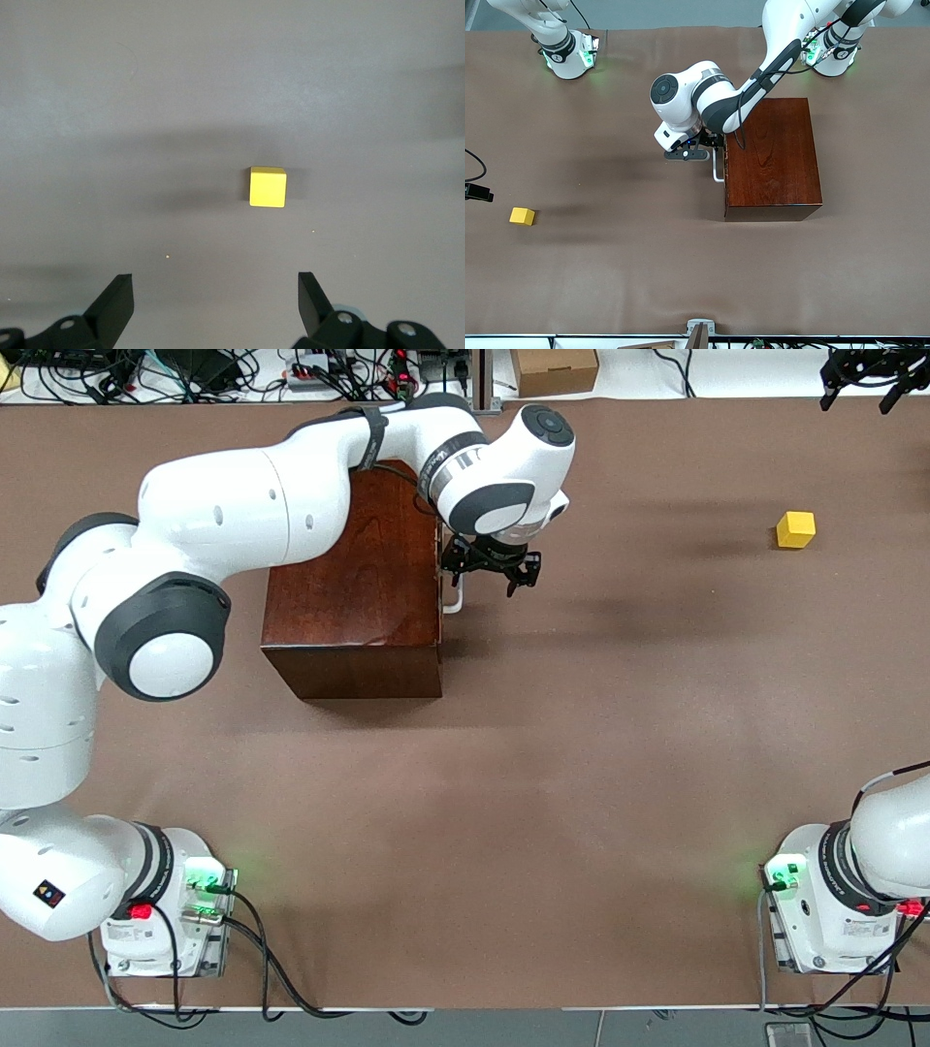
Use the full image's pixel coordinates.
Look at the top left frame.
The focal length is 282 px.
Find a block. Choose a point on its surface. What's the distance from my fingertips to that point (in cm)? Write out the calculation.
Where the fingertips would meet: at (215, 278), depth ≈ 16.4 cm
Block: at (267, 187), depth ≈ 39.9 cm
Forward = object depth − fingertip depth = 39.9 − 16.4 = 23.5 cm
Right of the fingertips ≈ 5.8 cm
Down from the fingertips ≈ -4.3 cm
Total distance = √(forward² + right² + down²) = √(23.5² + 5.8² + (-4.3)²) = 24.6 cm
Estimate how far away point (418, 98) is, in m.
0.40
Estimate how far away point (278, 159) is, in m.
0.44
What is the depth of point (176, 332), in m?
0.51
